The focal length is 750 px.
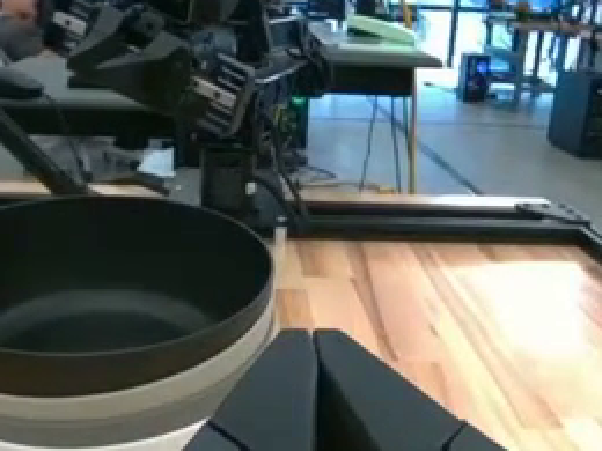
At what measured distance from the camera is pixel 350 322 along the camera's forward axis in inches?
23.25

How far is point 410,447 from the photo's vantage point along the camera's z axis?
7.1 cm

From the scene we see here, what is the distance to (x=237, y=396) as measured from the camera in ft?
0.265

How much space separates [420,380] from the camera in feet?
1.672

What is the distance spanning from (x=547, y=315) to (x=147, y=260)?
14.63 inches

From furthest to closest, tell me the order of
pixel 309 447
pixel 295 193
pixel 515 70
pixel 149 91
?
pixel 515 70 > pixel 295 193 > pixel 149 91 > pixel 309 447

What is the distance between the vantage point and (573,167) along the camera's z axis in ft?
14.205

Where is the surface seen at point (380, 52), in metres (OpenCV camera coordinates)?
(0.118, -0.263, 1.154)

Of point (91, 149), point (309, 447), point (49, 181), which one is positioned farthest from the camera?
point (91, 149)

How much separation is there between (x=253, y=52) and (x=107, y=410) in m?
0.500

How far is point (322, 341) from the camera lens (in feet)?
0.332

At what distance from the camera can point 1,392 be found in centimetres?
26.0

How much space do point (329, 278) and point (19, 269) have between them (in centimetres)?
34.5

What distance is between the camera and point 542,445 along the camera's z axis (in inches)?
17.64

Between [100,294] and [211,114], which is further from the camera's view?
[211,114]

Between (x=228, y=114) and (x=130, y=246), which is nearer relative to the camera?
(x=130, y=246)

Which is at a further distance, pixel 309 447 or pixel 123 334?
pixel 123 334

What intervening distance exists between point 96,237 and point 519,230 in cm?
52.2

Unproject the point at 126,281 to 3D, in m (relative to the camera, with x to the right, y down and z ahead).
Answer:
(-0.095, 0.030, 0.402)

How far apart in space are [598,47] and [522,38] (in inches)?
22.04

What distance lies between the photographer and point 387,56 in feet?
3.808

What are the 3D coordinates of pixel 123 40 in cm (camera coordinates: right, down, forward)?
(-13.8, -14.4, 57.8)

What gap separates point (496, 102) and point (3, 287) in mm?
5374
